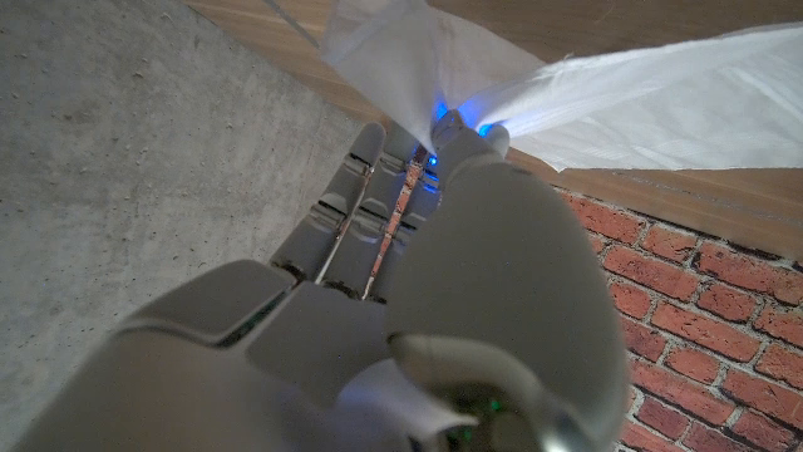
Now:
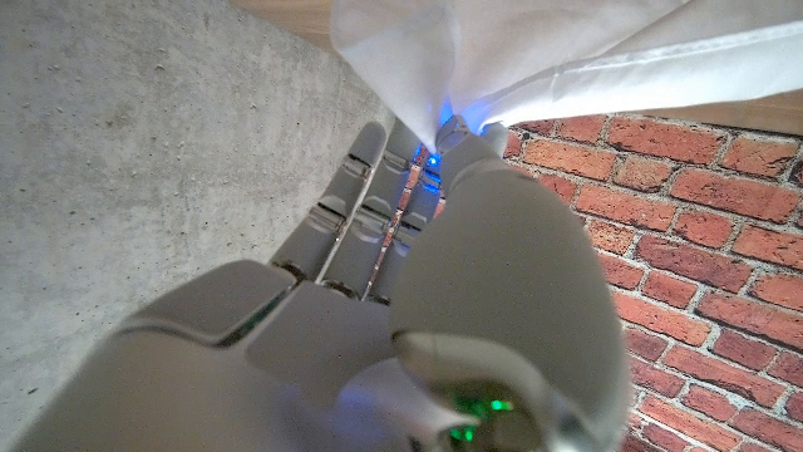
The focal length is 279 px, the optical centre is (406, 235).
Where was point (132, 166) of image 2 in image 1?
[83, 163]
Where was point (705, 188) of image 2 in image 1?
[630, 265]
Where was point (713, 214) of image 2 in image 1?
[635, 287]
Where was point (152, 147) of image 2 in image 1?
[111, 148]
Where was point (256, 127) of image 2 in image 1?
[229, 146]
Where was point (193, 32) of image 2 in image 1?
[181, 50]
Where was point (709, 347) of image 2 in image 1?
[635, 413]
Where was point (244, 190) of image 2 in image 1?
[203, 204]
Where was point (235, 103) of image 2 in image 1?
[211, 120]
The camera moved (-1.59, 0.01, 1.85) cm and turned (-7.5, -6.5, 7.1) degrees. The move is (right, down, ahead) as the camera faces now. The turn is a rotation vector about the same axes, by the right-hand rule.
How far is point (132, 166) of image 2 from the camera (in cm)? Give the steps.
Match in image 1: (83, 163)
Lens distortion: small
Corrected for the turn = (83, 163) rotated by (7.5, 6.5, -7.1) degrees = (133, 169)
Shift in y = 169 - 166 = 3 px, too small to triangulate
Depth by eye ≈ 39.4 cm
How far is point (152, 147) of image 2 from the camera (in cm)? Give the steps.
Match in image 1: (111, 148)
Lens distortion: small
Corrected for the turn = (111, 148) rotated by (7.5, 6.5, -7.1) degrees = (152, 152)
Shift in y = 152 - 147 = 5 px, too small to triangulate
Depth by eye ≈ 40.8 cm
